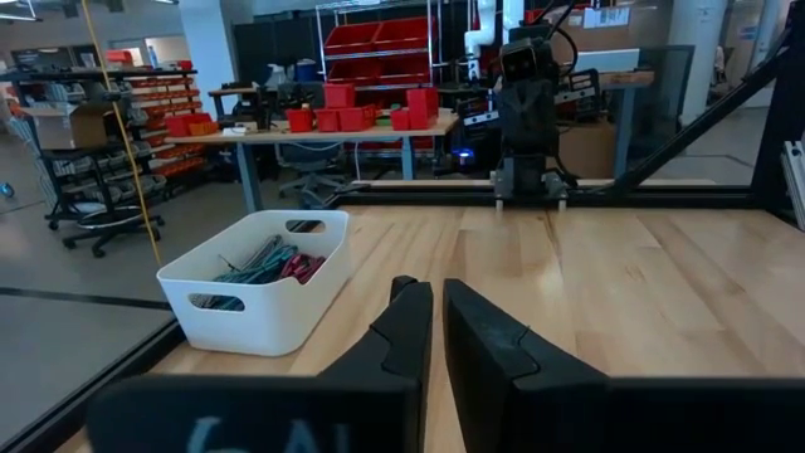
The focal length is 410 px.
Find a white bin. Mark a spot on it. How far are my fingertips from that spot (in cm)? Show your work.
Where the fingertips would meet: pixel (443, 302), depth: about 11.0 cm
White bin: pixel (264, 331), depth: about 37.7 cm
Forward = object depth - fingertip depth = 37.7 - 11.0 = 26.7 cm
Right of the fingertips: about -14.1 cm
Down from the fingertips: about 7.4 cm
Straight-line distance = sqrt(forward^2 + right^2 + down^2) = sqrt(26.7^2 + (-14.1)^2 + 7.4^2) = 31.1 cm
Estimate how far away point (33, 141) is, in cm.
298.6
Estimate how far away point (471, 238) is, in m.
0.63
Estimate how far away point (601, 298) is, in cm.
44.9
